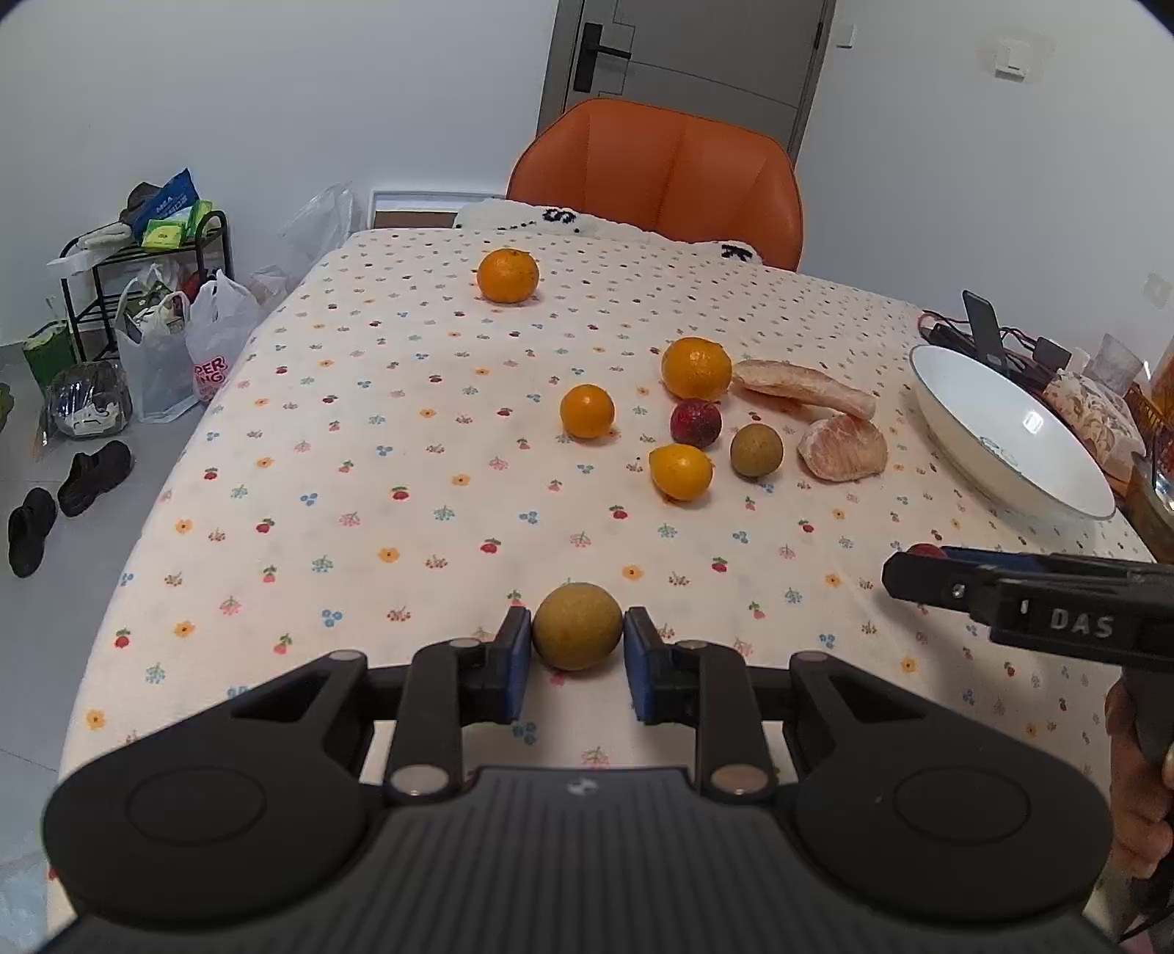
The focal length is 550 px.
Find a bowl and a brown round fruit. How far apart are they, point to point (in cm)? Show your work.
Bowl: pixel (988, 425), depth ≈ 35.8 cm
Brown round fruit: pixel (756, 448), depth ≈ 24.6 cm
Difference across the image ≈ 25.8 cm
Depth difference = 35.8 − 24.6 = 11.2 cm
Total distance = √(difference across the image² + depth difference²) = √(25.8² + 11.2²) = 28.1 cm
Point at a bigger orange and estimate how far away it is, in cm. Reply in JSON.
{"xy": [507, 273], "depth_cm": 34.4}
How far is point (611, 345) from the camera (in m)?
0.338
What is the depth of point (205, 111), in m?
1.074
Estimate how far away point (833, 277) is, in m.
1.442
